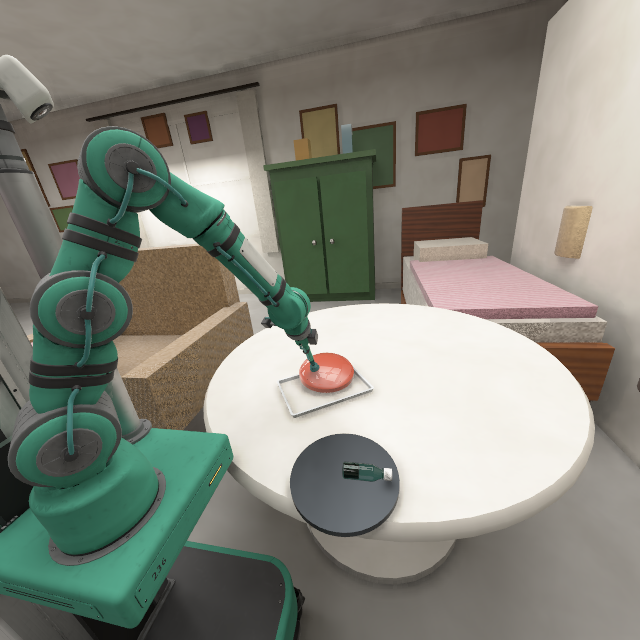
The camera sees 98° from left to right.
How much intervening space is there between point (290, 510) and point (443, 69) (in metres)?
4.641

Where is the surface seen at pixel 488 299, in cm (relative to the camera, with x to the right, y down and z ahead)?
(95.2, -11.6, 157.0)

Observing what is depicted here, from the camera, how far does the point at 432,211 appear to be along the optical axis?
10.002ft

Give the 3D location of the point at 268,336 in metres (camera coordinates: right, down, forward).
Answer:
(-0.246, 0.079, 1.329)

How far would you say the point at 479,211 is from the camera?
2.963m

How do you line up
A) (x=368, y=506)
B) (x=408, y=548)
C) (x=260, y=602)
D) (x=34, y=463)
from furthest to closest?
(x=408, y=548), (x=260, y=602), (x=368, y=506), (x=34, y=463)

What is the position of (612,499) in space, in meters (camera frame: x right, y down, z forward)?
(1.268, 0.778, 1.204)

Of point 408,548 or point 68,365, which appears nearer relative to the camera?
point 68,365

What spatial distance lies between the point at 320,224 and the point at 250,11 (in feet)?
6.883

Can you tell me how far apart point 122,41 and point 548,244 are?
4545 mm

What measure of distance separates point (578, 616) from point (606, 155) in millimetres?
2044

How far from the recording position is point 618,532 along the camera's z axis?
109.0 cm

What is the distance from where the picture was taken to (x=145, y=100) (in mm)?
4100

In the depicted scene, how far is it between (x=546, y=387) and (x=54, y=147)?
23.261 feet

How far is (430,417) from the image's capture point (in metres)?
0.740

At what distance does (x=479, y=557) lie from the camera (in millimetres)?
1059

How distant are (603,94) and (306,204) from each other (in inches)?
106.06

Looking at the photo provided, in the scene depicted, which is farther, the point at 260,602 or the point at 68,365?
the point at 260,602

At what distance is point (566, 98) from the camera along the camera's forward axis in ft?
5.870

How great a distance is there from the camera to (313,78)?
3610mm

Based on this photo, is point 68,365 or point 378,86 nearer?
point 68,365

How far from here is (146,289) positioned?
6.160 feet

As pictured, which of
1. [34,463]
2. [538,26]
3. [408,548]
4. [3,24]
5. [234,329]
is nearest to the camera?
[34,463]
